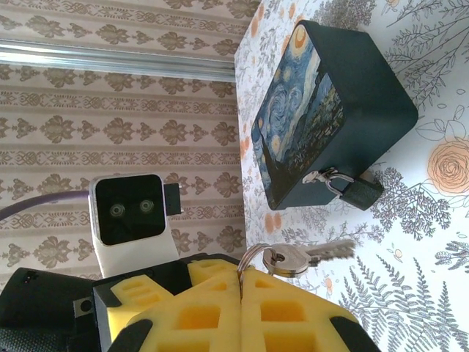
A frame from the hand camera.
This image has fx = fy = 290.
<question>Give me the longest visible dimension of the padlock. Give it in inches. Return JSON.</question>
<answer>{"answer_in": 2.0}</answer>
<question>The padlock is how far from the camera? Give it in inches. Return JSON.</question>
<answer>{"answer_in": 10.8}</answer>
